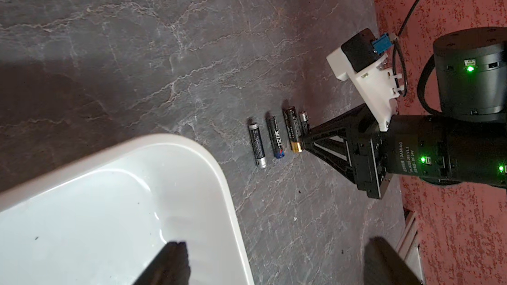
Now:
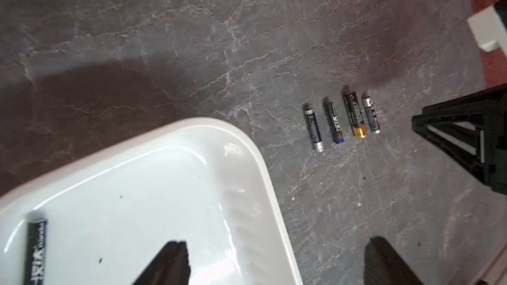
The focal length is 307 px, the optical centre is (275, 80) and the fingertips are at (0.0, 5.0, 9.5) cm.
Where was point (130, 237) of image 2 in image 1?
out of view
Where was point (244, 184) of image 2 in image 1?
[197, 208]
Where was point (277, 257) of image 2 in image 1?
[229, 284]
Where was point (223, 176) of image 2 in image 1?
[169, 201]
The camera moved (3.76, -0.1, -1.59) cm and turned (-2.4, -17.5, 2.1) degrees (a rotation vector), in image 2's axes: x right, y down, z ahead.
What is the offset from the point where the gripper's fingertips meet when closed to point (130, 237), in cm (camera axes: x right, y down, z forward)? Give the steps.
Match in image 1: out of view, so can't triangulate
Depth by eye ≈ 21.1 cm
Right of the camera ≈ -10.0 cm
Down from the camera ≈ 10.1 cm
From the fingertips = (right, down, depth) − fingertips = (-10.0, 10.1, 21.1) − (0.0, 5.0, 9.5) = (-10.0, 5.1, 11.6) cm
Between the fingers? no
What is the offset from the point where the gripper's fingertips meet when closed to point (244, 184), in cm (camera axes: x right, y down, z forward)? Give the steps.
Match in image 1: (197, 208)
Lens distortion: small
With the camera's turn undone = (197, 208) rotated by (2.4, 17.5, -2.1) degrees = (297, 191)
Disparity in x = 297 − 244 = 53 px
Pixels from centre = 297 − 275 = 22 px
Depth = (focal length × move right − pixels from centre × move ahead) ÷ disparity = (307 × 3.76 − 22 × (-1.59)) ÷ 53 = (1154.32 − (-34.98)) ÷ 53 = 1189.3 ÷ 53 = 22.4 cm
Right of the camera ≈ -2.2 cm
Down from the camera ≈ 7.1 cm
From the fingertips = (right, down, depth) − fingertips = (-2.2, 7.1, 22.4) − (0.0, 5.0, 9.5) = (-2.2, 2.1, 12.9) cm
Between the fingers? no
